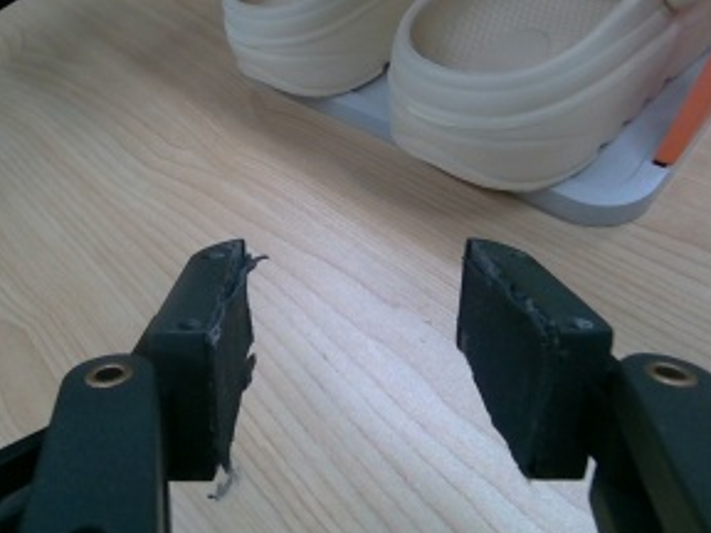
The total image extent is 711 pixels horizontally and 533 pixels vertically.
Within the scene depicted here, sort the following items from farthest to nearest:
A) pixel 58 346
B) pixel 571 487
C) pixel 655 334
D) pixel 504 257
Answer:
pixel 58 346 → pixel 655 334 → pixel 571 487 → pixel 504 257

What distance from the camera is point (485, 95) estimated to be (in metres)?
0.182

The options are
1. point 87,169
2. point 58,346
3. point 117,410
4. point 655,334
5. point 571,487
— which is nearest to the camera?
point 117,410

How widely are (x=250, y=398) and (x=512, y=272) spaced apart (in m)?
0.137

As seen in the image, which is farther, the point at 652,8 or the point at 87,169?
the point at 87,169

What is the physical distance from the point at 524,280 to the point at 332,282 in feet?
0.463

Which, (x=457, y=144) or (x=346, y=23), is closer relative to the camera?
(x=457, y=144)

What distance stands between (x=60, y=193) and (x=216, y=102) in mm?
102

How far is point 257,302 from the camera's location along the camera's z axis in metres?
0.224

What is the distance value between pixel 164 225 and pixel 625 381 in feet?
0.755

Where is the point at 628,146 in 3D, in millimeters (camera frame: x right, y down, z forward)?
(108, -48, 222)

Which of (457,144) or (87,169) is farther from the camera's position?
(87,169)

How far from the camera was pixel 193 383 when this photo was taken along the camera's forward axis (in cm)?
7.1

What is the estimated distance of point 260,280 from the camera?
23.0 centimetres

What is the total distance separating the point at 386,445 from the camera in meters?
0.183

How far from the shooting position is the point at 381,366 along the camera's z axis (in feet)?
0.653

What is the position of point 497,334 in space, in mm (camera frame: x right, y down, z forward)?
(23, 11, 90)

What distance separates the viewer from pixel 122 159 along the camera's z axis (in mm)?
294

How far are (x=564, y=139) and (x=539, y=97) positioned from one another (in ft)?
0.072

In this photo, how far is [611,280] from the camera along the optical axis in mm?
203

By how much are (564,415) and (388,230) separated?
0.161 metres

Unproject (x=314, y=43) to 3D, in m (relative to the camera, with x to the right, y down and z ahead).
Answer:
(-0.019, -0.103, 0.243)

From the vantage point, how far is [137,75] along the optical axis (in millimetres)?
340
